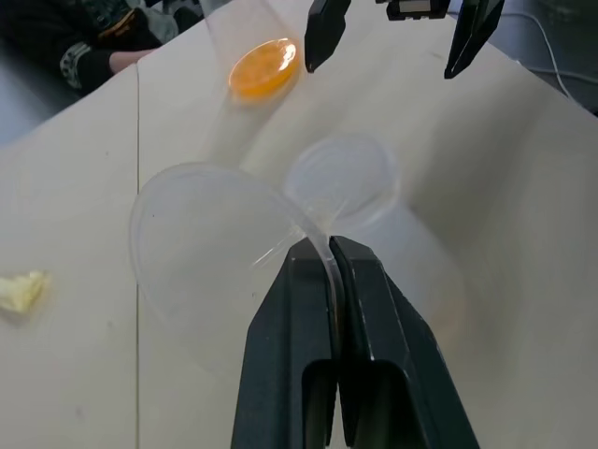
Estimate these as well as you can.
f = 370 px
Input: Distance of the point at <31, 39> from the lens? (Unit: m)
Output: Close to 0.939 m.
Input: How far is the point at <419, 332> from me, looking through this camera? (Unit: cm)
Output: I'd estimate 6.3 cm.
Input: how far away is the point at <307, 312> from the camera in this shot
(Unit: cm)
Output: I'd say 6.4 cm.
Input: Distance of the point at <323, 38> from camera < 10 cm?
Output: Nope
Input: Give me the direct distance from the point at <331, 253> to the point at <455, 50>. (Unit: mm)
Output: Close to 202 mm.
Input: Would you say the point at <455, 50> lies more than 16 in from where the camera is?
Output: Nope
